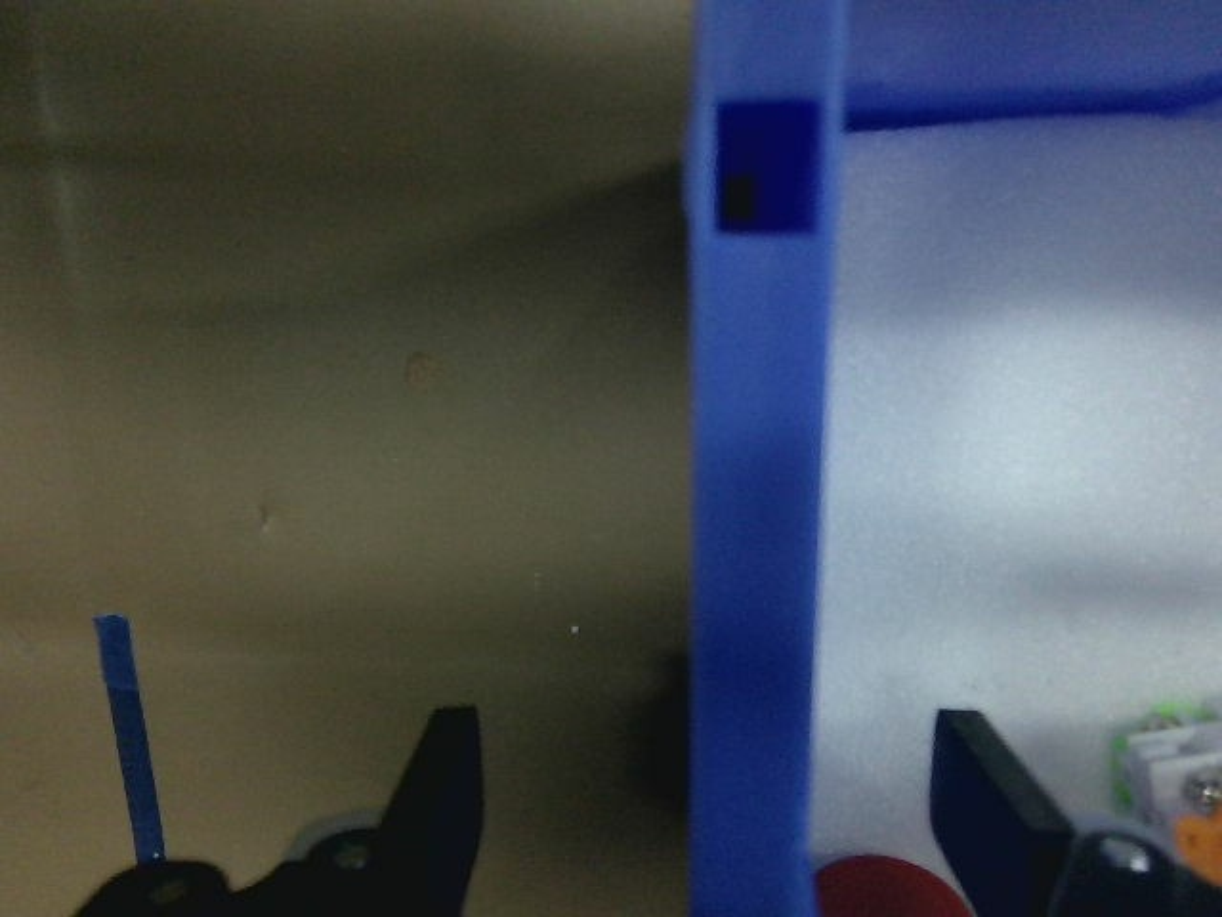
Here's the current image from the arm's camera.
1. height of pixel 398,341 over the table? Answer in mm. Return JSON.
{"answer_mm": 0}
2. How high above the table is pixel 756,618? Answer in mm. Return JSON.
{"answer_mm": 133}
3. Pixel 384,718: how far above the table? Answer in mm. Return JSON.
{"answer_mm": 0}
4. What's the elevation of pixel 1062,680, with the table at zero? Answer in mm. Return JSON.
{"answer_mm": 20}
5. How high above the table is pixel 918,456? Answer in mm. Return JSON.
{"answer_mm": 20}
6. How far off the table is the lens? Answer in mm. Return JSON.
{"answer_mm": 209}
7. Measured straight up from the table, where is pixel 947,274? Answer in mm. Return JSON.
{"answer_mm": 16}
